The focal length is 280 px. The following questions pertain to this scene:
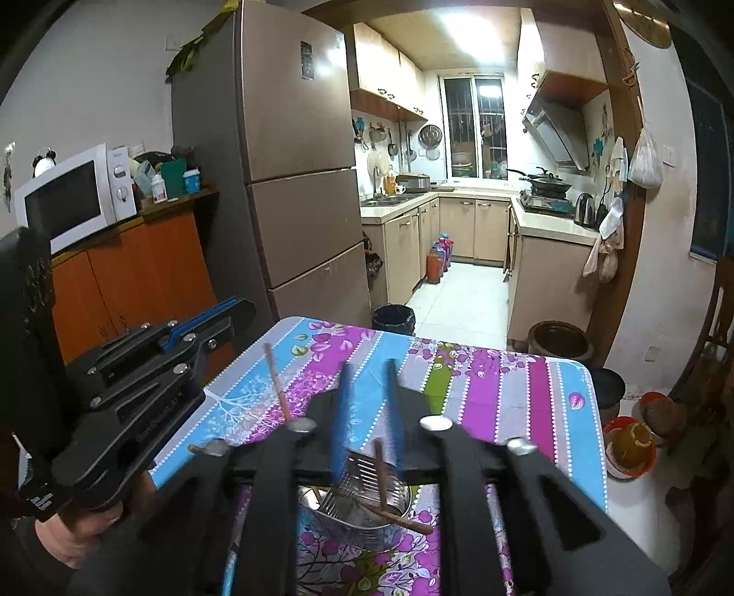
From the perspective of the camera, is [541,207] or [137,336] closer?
[137,336]

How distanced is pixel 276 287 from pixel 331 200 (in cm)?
41.4

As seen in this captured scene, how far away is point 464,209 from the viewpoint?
8.962 feet

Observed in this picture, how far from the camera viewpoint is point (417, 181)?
106.00 inches

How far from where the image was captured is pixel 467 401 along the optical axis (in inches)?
17.88

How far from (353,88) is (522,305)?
1.752 m

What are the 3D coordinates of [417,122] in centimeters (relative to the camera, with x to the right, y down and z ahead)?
(58.9, -215.7, 283.2)

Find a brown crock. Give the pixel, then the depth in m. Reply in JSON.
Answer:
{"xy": [560, 339], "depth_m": 1.320}

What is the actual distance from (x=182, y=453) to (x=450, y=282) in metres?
2.568

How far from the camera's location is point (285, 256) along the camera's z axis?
90.9 cm

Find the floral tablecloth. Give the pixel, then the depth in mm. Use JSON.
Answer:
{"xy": [482, 390], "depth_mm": 472}

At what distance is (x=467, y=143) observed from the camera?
2.854 meters

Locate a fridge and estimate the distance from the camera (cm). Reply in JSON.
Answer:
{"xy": [294, 161], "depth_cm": 84.4}

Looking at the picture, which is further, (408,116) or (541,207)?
(408,116)

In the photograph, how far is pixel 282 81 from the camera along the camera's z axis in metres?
0.688

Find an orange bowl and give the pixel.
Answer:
(629,445)

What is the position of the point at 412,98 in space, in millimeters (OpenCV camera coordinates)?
(435, -2030, 2236)

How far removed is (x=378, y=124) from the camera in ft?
8.134

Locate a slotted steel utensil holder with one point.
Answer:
[363, 509]

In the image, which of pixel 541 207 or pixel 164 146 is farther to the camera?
pixel 541 207

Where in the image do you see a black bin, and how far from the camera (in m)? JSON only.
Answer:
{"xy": [393, 319], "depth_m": 1.750}

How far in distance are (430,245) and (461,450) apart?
8.932 ft

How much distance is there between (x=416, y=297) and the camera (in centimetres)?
242.2
